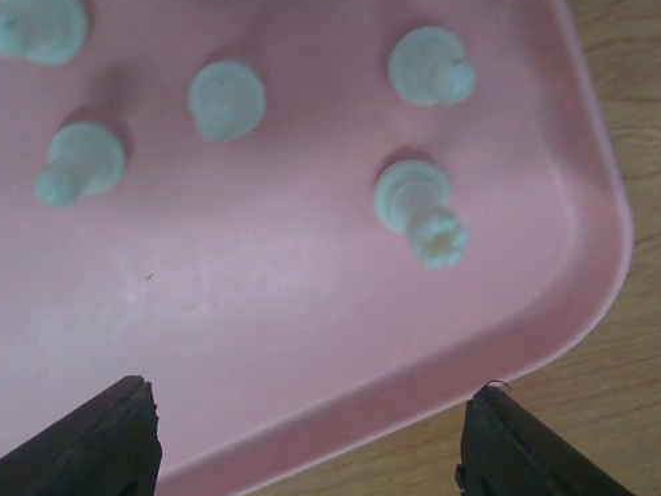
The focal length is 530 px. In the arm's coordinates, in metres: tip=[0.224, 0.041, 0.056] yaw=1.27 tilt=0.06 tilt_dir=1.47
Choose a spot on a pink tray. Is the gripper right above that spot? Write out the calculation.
Pink tray: pixel (236, 275)
Going straight down, the gripper lands at: (308, 285)
Gap right in the image ≈ -0.019 m
Gap up in the image ≈ 0.004 m
Image right, in the arm's axes = (cos(yaw), sin(yaw)) = (cos(1.27), sin(1.27)) = (0.296, 0.955)
Image up, in the arm's axes = (-sin(yaw), cos(yaw)) = (-0.955, 0.296)
Move = gap right × image right + gap up × image up = -0.019 × (0.296, 0.955) + 0.004 × (-0.955, 0.296) = (-0.009, -0.017) m
Goal = tip + move = (0.224, 0.041) + (-0.009, -0.017) = (0.215, 0.024) m
Length of the move = √((-0.009)² + (-0.017)²) = 0.019 m
Lined up (within 0.02 m)? 0.019 < 0.02, so yes
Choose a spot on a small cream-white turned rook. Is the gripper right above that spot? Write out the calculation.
Small cream-white turned rook: pixel (412, 191)
Going straight down, the gripper lands at: (308, 285)
Gap right in the image ≈ 0.022 m
Gap up in the image ≈ 0.029 m
Image right, in the arm's axes = (cos(yaw), sin(yaw)) = (cos(1.27), sin(1.27)) = (0.296, 0.955)
Image up, in the arm's axes = (-sin(yaw), cos(yaw)) = (-0.955, 0.296)
Move = gap right × image right + gap up × image up = 0.022 × (0.296, 0.955) + 0.029 × (-0.955, 0.296) = (-0.021, 0.030) m
Goal = tip + move = (0.224, 0.041) + (-0.021, 0.030) = (0.203, 0.071) m
Length of the move = √((-0.021)² + 0.030²) = 0.037 m
Lined up (within 0.02 m)? 0.037 ≥ 0.02, so no
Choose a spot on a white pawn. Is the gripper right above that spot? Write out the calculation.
White pawn: pixel (39, 26)
Going straight down, the gripper lands at: (308, 285)
Gap right in the image ≈ -0.050 m
Gap up in the image ≈ 0.064 m
Image right, in the arm's axes = (cos(yaw), sin(yaw)) = (cos(1.27), sin(1.27)) = (0.296, 0.955)
Image up, in the arm's axes = (-sin(yaw), cos(yaw)) = (-0.955, 0.296)
Move = gap right × image right + gap up × image up = -0.050 × (0.296, 0.955) + 0.064 × (-0.955, 0.296) = (-0.076, -0.029) m
Goal = tip + move = (0.224, 0.041) + (-0.076, -0.029) = (0.148, 0.012) m
Length of the move = √((-0.076)² + (-0.029)²) = 0.081 m
Lined up (within 0.02 m)? 0.081 ≥ 0.02, so no
